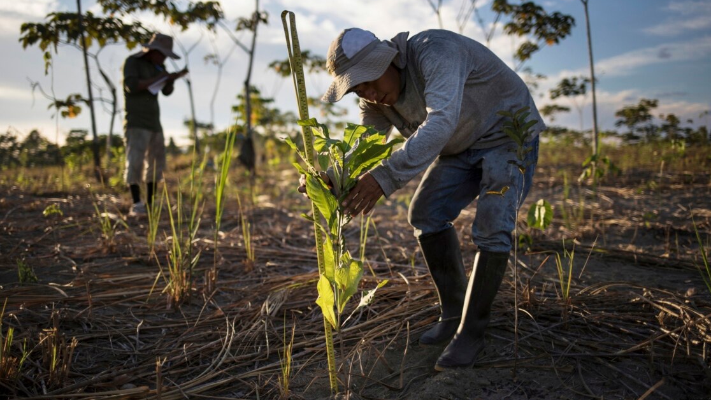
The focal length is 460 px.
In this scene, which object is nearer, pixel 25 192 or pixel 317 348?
pixel 317 348

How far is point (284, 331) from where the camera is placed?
205 cm

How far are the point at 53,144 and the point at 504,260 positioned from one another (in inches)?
430

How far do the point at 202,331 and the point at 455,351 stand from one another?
1.21 metres

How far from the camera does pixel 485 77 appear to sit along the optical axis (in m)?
1.89

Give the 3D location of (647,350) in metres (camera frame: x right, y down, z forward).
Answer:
(1.11, 0.57, 1.76)

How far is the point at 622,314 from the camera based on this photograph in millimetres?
2072

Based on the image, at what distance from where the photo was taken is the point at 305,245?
3903 mm

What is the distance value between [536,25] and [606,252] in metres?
4.96

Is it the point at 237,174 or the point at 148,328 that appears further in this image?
the point at 237,174

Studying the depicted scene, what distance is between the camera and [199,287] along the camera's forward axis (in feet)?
9.01

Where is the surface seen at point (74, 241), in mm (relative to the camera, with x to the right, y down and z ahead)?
(-2317, 343, 3760)

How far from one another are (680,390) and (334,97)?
161 centimetres

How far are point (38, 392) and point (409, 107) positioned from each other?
1.80 metres

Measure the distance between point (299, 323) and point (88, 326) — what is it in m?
1.02

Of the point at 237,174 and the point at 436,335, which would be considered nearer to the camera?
the point at 436,335

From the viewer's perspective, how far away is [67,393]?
1.62 meters

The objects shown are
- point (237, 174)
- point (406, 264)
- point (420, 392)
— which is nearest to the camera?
point (420, 392)

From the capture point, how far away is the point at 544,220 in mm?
2831

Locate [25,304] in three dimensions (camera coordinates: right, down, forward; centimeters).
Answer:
(-168, 53, 232)

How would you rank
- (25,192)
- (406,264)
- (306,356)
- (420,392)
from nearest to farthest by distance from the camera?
(420,392), (306,356), (406,264), (25,192)

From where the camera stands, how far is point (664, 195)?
17.5ft

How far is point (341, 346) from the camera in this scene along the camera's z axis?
1.44 meters
